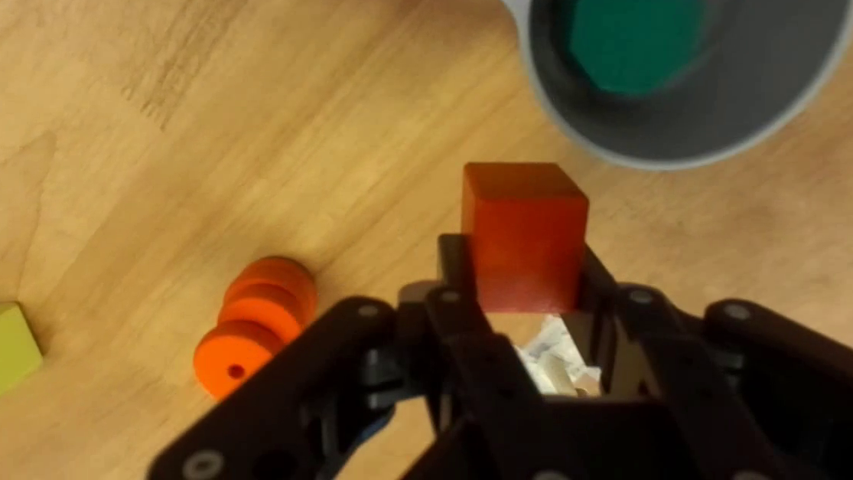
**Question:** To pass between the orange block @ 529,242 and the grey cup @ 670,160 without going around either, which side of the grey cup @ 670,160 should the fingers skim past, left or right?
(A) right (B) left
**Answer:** (B)

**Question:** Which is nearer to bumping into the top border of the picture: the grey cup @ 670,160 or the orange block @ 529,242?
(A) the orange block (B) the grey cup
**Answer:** (B)

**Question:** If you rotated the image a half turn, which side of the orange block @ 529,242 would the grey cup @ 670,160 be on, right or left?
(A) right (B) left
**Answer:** (B)

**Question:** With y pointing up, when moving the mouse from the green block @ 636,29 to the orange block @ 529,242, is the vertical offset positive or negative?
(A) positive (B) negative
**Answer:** (B)

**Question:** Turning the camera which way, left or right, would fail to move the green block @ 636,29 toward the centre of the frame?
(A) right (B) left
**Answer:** (B)

